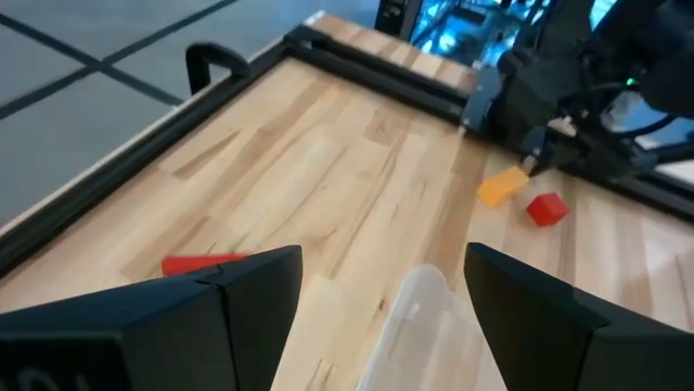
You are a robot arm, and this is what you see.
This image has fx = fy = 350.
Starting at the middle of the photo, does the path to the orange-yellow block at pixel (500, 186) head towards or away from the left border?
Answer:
away from
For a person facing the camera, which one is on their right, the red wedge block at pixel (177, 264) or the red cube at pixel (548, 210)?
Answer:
the red wedge block
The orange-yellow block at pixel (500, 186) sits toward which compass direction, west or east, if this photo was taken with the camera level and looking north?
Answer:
east
